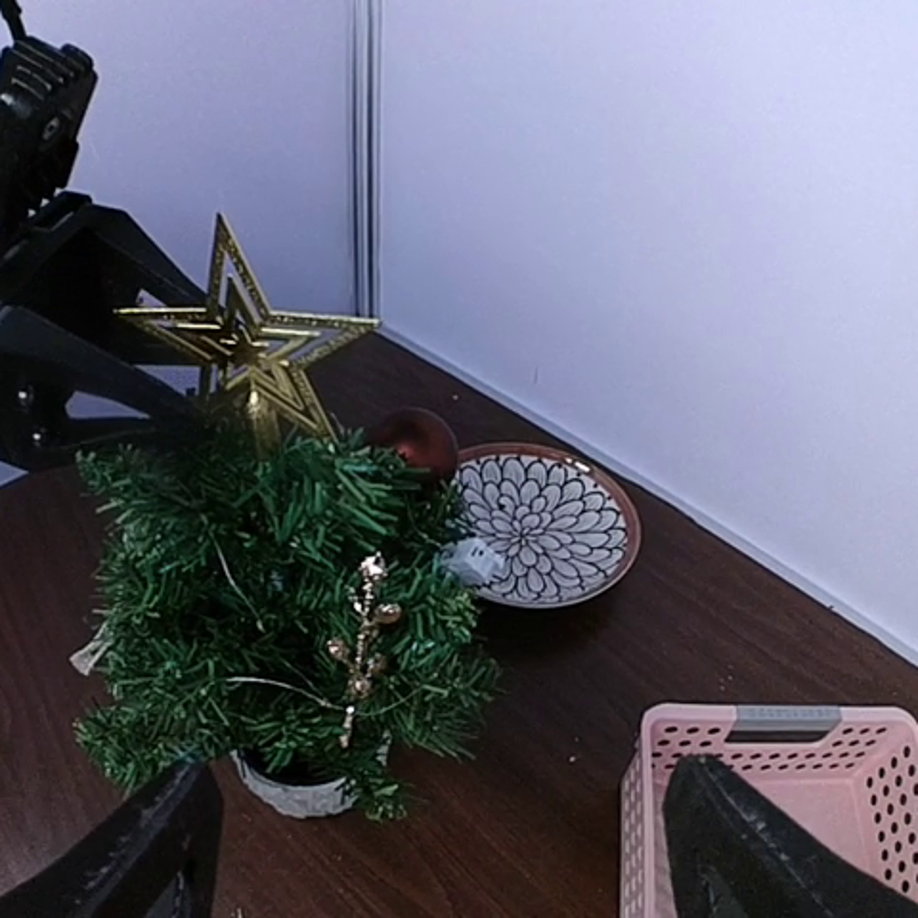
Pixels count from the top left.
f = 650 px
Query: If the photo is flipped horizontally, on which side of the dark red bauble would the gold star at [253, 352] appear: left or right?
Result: right
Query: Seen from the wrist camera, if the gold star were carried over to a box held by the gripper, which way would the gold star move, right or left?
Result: right
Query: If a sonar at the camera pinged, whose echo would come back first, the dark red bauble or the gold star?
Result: the gold star
